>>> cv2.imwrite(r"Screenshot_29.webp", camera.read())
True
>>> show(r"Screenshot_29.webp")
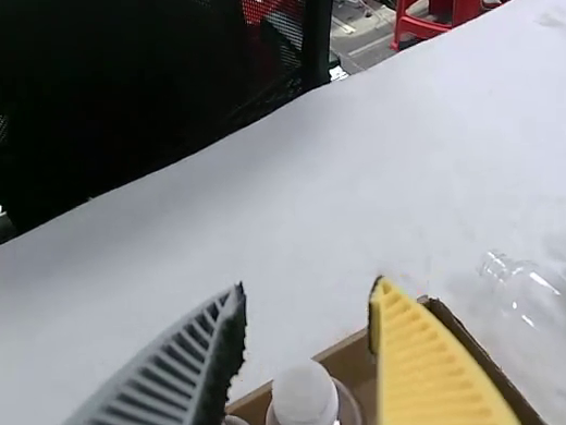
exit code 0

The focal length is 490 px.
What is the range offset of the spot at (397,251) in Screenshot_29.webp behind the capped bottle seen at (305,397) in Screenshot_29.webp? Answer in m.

0.186 m

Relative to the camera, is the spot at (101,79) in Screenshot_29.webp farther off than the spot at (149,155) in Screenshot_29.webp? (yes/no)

No

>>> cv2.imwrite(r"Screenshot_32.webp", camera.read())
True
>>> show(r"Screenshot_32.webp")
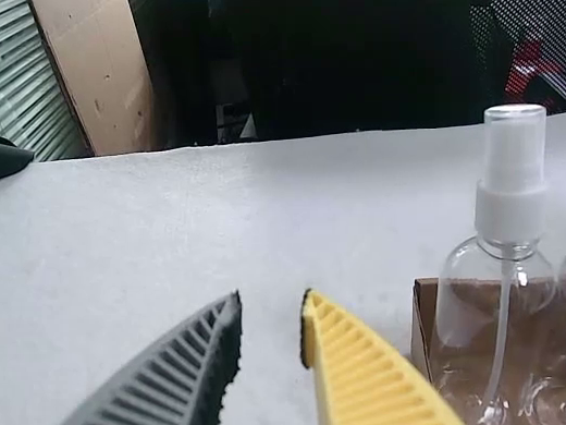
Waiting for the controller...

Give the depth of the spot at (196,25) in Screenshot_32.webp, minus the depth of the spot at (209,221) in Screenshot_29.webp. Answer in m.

1.293 m

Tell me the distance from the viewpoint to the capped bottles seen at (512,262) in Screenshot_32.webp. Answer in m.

0.169 m

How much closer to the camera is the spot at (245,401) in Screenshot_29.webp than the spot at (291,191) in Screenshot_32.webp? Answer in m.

0.153 m

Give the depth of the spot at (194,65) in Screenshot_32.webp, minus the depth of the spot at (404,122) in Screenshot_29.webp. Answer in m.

1.364 m

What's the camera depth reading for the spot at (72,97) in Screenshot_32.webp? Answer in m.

0.969 m

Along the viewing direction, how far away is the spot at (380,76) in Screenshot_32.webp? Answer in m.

0.526 m

